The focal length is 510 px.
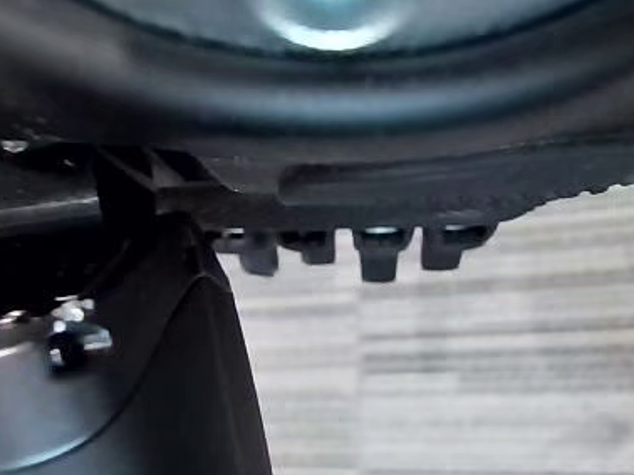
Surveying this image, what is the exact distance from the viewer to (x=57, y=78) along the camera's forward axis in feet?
0.164

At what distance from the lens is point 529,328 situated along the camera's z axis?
54.3cm

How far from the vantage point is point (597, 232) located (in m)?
0.558

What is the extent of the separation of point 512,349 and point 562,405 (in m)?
0.071

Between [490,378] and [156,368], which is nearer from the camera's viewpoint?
[156,368]

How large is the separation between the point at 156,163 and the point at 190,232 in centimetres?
1.2

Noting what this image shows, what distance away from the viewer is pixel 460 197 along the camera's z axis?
77mm

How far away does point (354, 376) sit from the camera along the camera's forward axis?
566 millimetres

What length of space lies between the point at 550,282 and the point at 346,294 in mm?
220

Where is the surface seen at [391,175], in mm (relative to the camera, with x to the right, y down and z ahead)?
(10, -8, 68)

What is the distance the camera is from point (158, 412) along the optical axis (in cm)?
6.0

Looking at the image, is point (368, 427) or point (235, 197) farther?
point (368, 427)

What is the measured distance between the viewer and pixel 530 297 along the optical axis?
552mm

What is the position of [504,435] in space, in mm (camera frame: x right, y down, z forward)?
(193, 205, 517)

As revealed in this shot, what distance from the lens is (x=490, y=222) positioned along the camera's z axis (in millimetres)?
90

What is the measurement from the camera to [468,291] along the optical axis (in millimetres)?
567

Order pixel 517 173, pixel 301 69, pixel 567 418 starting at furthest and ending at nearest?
pixel 567 418 > pixel 517 173 > pixel 301 69

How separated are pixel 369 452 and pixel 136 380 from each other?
533mm

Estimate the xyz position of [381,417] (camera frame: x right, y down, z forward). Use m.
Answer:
(0.071, 0.198, 0.546)

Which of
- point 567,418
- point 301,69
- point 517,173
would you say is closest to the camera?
point 301,69

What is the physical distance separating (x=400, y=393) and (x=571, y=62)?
0.533m

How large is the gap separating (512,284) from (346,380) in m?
0.210

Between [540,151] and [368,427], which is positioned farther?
[368,427]
